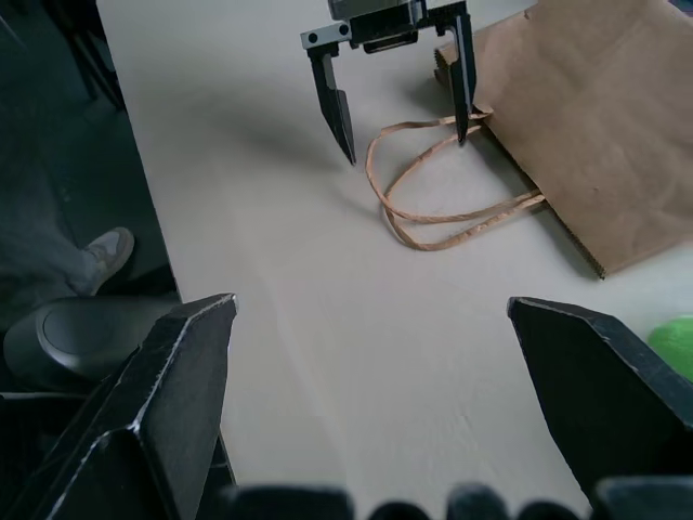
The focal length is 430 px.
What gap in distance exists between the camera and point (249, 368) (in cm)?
21.8

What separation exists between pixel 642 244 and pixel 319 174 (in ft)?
0.622

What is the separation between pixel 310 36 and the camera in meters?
0.240

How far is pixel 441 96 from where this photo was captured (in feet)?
1.009

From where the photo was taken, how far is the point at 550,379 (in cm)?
8.5

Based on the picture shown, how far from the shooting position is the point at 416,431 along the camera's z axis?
0.198 m

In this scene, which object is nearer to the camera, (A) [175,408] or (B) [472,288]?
(A) [175,408]

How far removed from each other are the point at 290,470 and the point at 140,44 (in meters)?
0.362

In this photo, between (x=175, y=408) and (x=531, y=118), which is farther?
(x=531, y=118)

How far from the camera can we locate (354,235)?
0.257m

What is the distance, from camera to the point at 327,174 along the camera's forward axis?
0.918ft

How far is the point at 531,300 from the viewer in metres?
0.098

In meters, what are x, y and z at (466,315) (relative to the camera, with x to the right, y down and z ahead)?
(0.066, 0.030, 0.226)

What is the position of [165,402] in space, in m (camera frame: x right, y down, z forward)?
(-0.026, 0.021, 0.063)

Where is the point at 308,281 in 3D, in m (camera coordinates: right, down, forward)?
(-0.019, 0.013, 0.244)

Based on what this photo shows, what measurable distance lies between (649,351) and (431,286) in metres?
0.168

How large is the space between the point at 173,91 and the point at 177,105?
17 millimetres

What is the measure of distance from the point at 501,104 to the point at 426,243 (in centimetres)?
11.9

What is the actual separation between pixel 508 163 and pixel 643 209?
0.265ft

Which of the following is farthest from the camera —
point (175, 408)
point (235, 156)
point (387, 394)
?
point (235, 156)

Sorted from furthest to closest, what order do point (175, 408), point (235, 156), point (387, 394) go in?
point (235, 156), point (387, 394), point (175, 408)

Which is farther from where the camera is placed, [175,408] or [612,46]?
[612,46]

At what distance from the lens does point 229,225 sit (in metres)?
0.268
